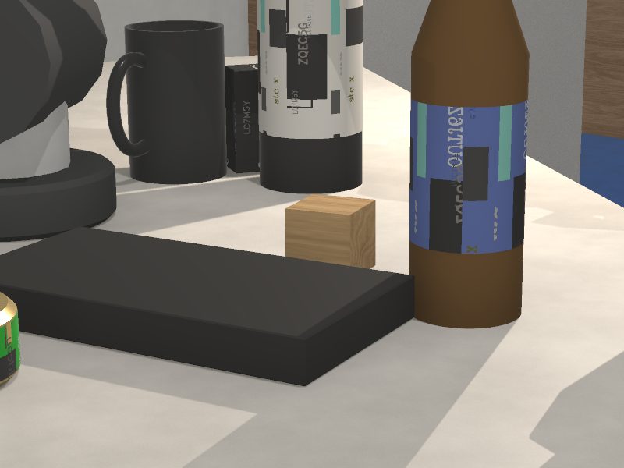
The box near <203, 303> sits 72.1 centimeters from the camera.
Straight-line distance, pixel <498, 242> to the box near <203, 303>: 15.3 centimeters.
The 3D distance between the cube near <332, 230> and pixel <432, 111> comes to 12.3 centimeters.
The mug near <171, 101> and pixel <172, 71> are 2.2 centimeters apart.
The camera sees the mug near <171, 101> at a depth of 106.8 centimeters.
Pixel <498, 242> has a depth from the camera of 74.6 centimeters.
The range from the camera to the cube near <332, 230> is 83.1 centimeters.
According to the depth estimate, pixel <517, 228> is 75.4 centimeters from the camera.
